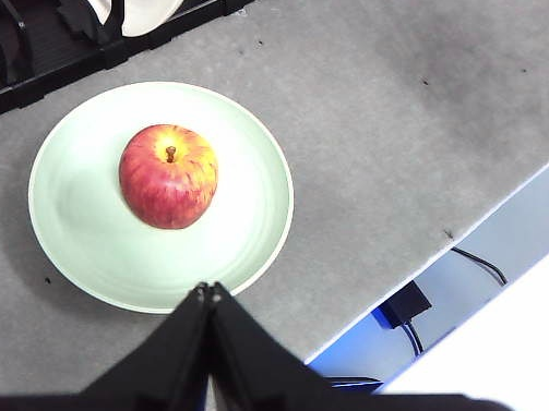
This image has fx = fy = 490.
Teleop here, how wide is the apple so I can set the jaws?
around 6.9 centimeters

the depth at the green plate?
around 38.5 centimeters

Can you tell how far the apple is from the camera?
around 33.4 centimeters

